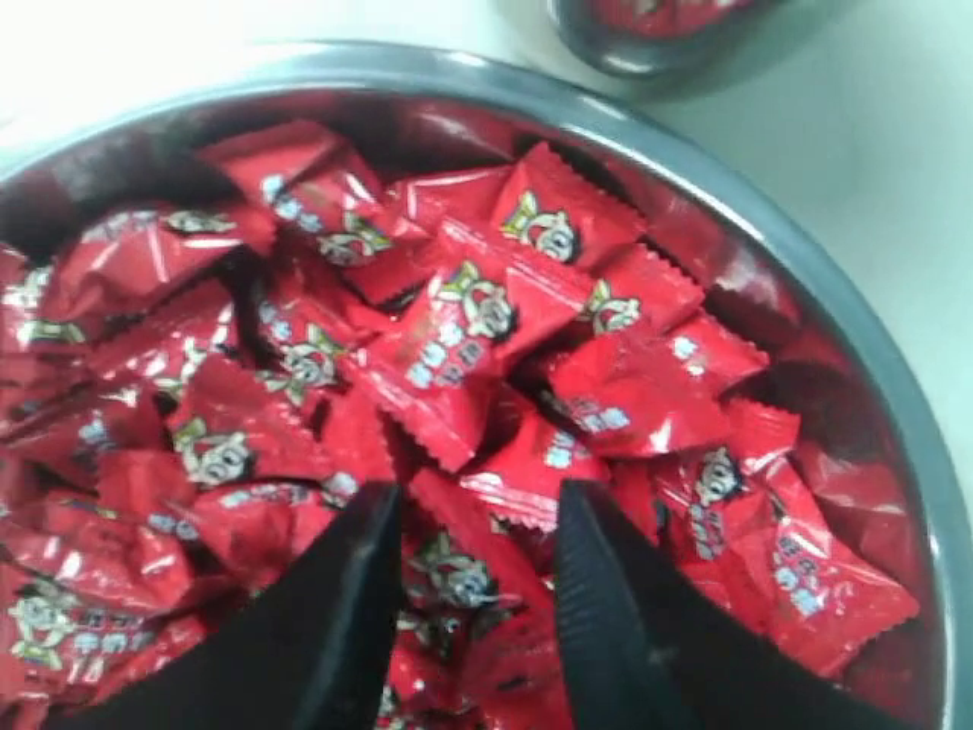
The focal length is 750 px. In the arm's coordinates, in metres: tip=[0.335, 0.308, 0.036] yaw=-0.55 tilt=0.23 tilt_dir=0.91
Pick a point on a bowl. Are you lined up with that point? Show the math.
Bowl: pixel (420, 107)
Where the gripper would land: (477, 498)
Gap right in the picture ~ -0.012 m
Gap up in the picture ~ 0.069 m
Picture right, in the arm's axes = (cos(yaw), sin(yaw)) = (cos(-0.55), sin(-0.55)) = (0.853, -0.523)
Picture up, in the arm's axes = (-sin(yaw), cos(yaw)) = (0.523, 0.853)
Move = gap right * picture right + gap up * picture up = -0.012 * (0.853, -0.523) + 0.069 * (0.523, 0.853) = (0.026, 0.065) m
New position = tip + move = (0.335, 0.308) + (0.026, 0.065) = (0.361, 0.373) m
Distance to move = sqrt(0.026**2 + 0.065**2) = 0.070 m
Lined up (within 0.02 m)? 0.070 >= 0.02, so no
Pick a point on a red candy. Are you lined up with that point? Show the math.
Red candy: pixel (549, 209)
Where the gripper would land: (477, 498)
Gap right in the picture ~ 0.013 m
Gap up in the picture ~ 0.052 m
Picture right, in the arm's axes = (cos(yaw), sin(yaw)) = (cos(-0.55), sin(-0.55)) = (0.853, -0.523)
Picture up, in the arm's axes = (-sin(yaw), cos(yaw)) = (0.523, 0.853)
Move = gap right * picture right + gap up * picture up = 0.013 * (0.853, -0.523) + 0.052 * (0.523, 0.853) = (0.038, 0.038) m
New position = tip + move = (0.335, 0.308) + (0.038, 0.038) = (0.373, 0.346) m
Distance to move = sqrt(0.038**2 + 0.038**2) = 0.054 m
Lined up (within 0.02 m)? 0.054 >= 0.02, so no
